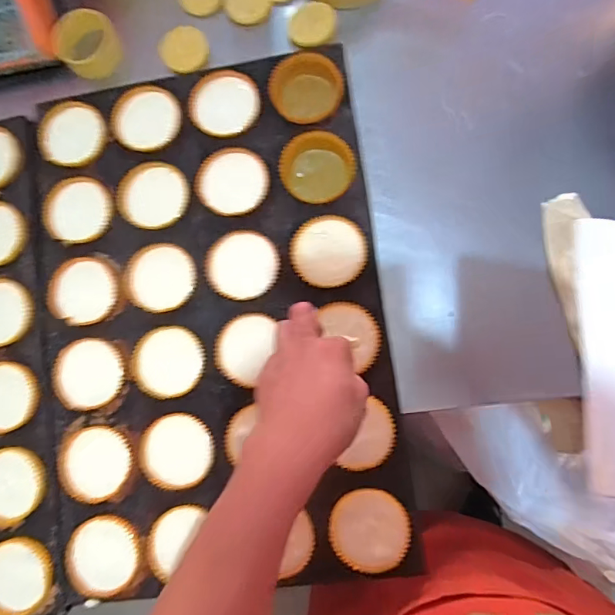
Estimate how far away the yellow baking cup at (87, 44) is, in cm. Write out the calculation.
Endpoints: (87, 8), (87, 79)
Physical size ≈ 9.0 cm
Apparent size = 79 − 8 = 71 px
Focal length ≈ 450 px
Distance = focal length × physical size / apparent size = 450 × 9.0 / 71 = 57.0 cm
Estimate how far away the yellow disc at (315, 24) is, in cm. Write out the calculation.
Endpoints: (287, 24), (337, 24)
Physical size ≈ 6.0 cm
Apparent size = 337 − 287 = 50 px
Distance = focal length × physical size / apparent size = 450 × 6.0 / 50 = 54.0 cm
